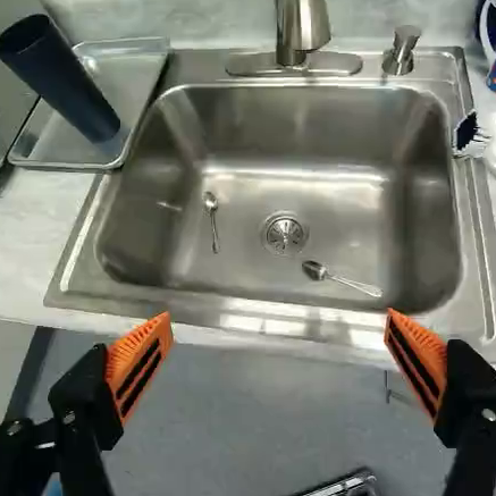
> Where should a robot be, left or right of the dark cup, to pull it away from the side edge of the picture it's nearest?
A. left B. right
B.
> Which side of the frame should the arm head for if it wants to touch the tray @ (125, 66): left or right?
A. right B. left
B.
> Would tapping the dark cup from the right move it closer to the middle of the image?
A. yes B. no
B.
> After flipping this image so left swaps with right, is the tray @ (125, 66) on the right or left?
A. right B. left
A.
